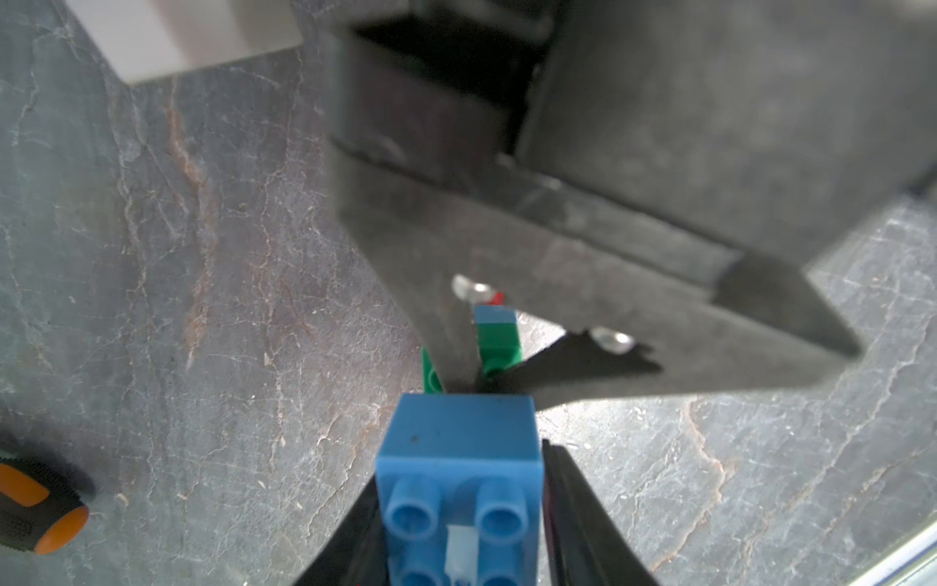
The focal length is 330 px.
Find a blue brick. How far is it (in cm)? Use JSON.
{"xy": [460, 462], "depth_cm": 6.8}
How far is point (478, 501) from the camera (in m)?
0.068
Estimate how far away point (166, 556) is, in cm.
21.1
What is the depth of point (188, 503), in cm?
19.9
